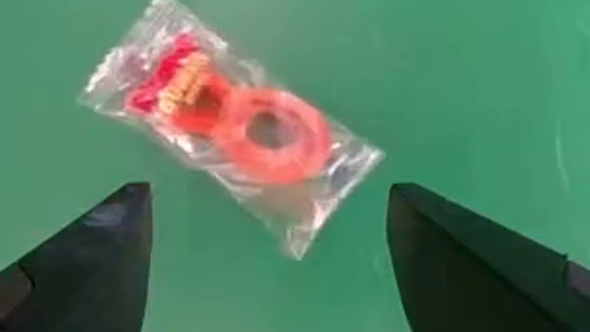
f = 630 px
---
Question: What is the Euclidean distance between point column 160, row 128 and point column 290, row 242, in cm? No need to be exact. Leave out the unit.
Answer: 4

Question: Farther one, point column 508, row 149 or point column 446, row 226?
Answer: point column 508, row 149

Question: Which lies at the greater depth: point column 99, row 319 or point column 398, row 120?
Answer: point column 398, row 120

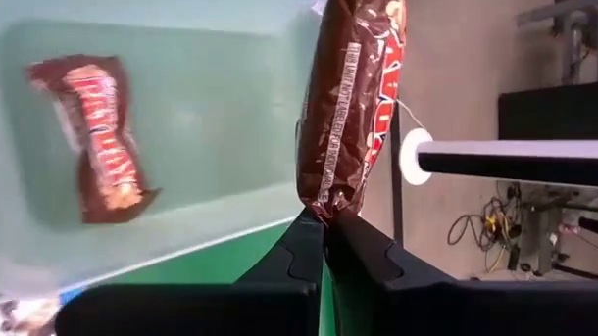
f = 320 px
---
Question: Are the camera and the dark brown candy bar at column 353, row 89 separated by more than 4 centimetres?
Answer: Yes.

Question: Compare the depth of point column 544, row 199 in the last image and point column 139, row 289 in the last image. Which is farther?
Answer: point column 544, row 199 in the last image

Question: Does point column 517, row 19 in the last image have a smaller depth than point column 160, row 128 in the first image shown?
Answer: No.

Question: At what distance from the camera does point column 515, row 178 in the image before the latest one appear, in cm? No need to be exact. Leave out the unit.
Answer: 17

